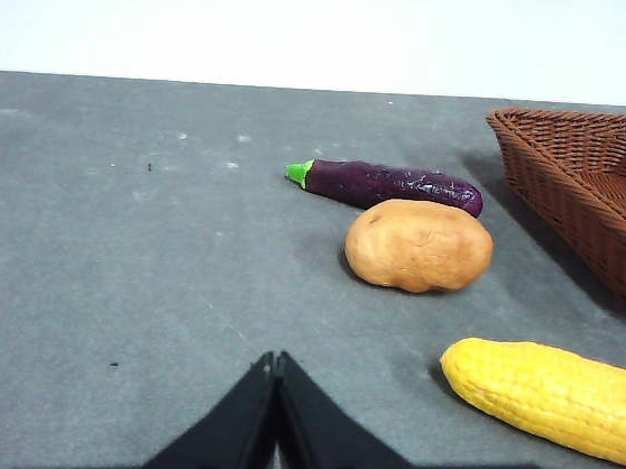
How far away along the pointing direction is the basket at (572, 186) from the gripper fingertips?

255 mm

In gripper-forward terms, how far away is the potato at (419, 246) from the tips?

188 mm

Tell me the sideways offset of the corn at (542, 395) relative to the end effector.

123 mm right

Is the eggplant at (385, 184) less than 600 mm away from the gripper tips or not? True or false?

true

